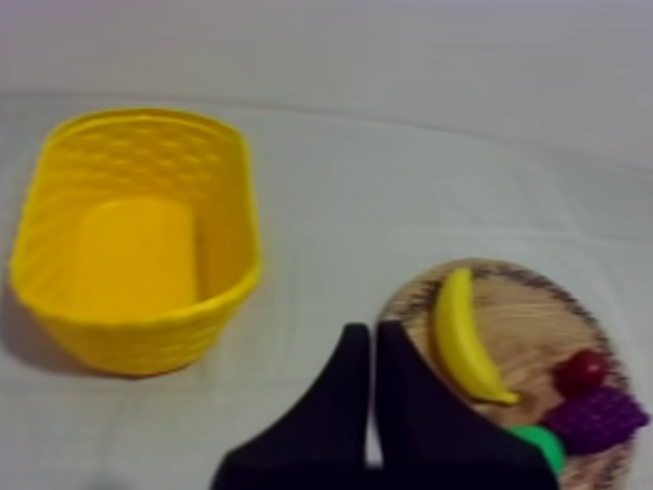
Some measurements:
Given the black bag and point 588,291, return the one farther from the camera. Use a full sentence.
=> I can't spot any black bag.
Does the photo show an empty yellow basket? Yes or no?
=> yes
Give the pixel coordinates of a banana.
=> 465,338
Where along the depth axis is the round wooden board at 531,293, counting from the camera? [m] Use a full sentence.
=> The range from the camera to the round wooden board at 531,293 is 0.575 m.
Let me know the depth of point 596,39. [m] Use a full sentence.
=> Along the camera's viewing axis, point 596,39 is 0.654 m out.
